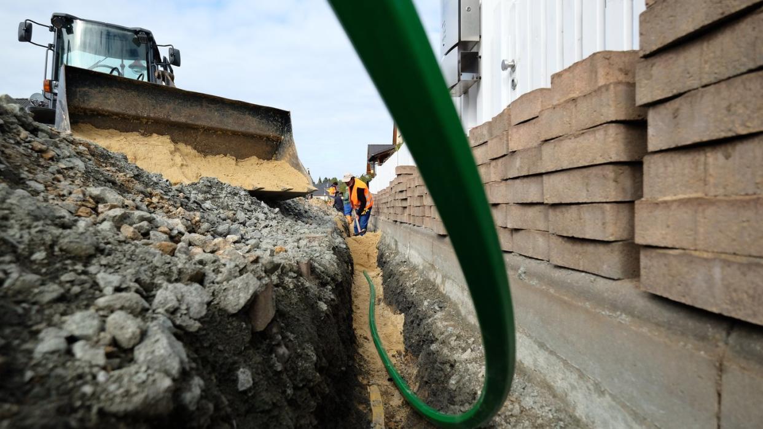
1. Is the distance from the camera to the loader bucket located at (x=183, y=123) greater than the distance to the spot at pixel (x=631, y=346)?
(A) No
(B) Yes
B
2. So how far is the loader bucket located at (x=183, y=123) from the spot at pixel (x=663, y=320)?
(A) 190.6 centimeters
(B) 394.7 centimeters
B
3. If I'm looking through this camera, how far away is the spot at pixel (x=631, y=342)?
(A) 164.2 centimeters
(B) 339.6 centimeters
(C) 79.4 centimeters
A
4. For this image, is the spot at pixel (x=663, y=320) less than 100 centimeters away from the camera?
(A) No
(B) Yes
A
